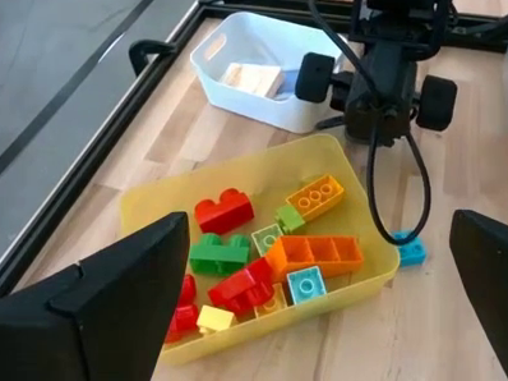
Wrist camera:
### How far is the yellow bin @ column 269, row 174 laterally from where the fingertips are, in metres?
Best guess: 0.031 metres to the left.

### gripper pushed 0.8 metres where it points... still short of the yellow bin @ column 269, row 174? Write 1 for yes and 0 for no.
0

### Up or down from the gripper's aim in the wrist cam: how far to the teal block @ column 305, row 284, in metres?
0.201 metres down in the tool frame.

